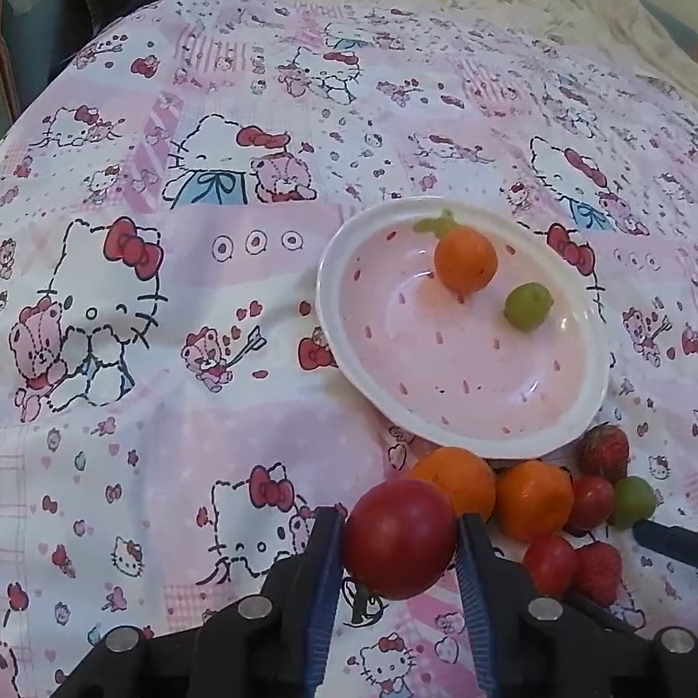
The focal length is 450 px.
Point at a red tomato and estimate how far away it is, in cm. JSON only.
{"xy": [400, 528], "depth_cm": 10.7}
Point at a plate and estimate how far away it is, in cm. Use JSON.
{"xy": [440, 361], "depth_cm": 27.9}
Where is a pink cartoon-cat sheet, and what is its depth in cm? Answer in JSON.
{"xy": [113, 411], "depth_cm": 18.9}
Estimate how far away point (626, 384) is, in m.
0.289
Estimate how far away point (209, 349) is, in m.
0.241
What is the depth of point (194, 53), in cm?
31.3
